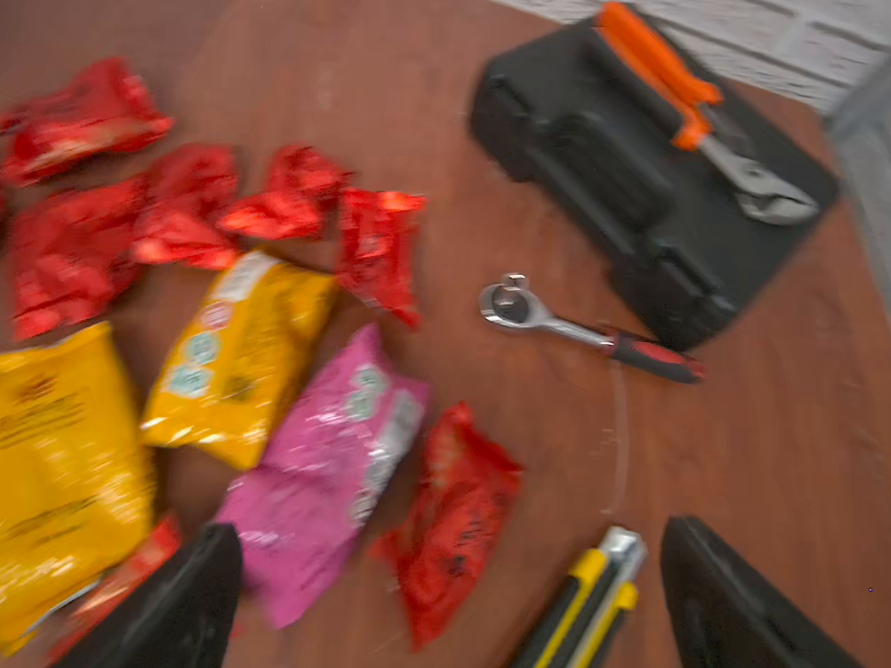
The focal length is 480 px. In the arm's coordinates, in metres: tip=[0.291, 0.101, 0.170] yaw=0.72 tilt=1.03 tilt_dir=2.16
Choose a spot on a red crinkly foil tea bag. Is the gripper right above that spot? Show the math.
Red crinkly foil tea bag: pixel (195, 178)
Spot straight below the gripper: (384, 575)
Offset right in the image ≈ -0.132 m
Offset up in the image ≈ 0.190 m
Image right, in the arm's axes = (cos(yaw), sin(yaw)) = (cos(0.72), sin(0.72)) = (0.752, 0.659)
Image up, in the arm's axes = (-sin(yaw), cos(yaw)) = (-0.659, 0.752)
Move = offset right × image right + offset up × image up = -0.132 × (0.752, 0.659) + 0.190 × (-0.659, 0.752) = (-0.224, 0.056) m
Goal = tip + move = (0.291, 0.101) + (-0.224, 0.056) = (0.067, 0.157) m
Length of the move = √((-0.224)² + 0.056²) = 0.231 m
Lined up (within 0.02 m)? 0.231 ≥ 0.02, so no
